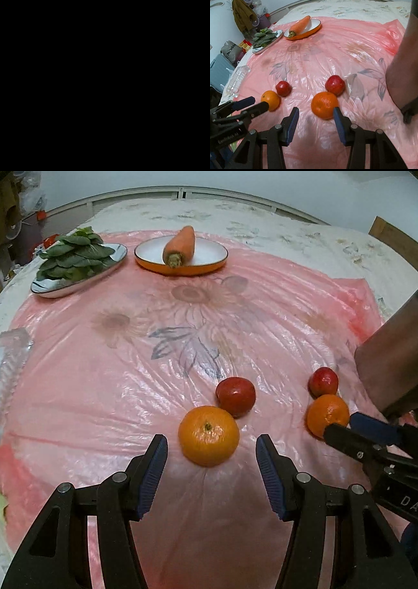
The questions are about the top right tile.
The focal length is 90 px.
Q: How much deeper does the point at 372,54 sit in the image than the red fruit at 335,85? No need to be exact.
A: 0.04 meters
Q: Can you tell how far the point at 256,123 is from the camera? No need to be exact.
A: 0.17 meters
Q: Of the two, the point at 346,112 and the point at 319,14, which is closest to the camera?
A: the point at 346,112
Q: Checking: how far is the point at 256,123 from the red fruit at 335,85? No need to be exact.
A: 0.20 meters
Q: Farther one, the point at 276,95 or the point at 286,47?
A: the point at 286,47
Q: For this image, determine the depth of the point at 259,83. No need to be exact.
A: 0.23 meters
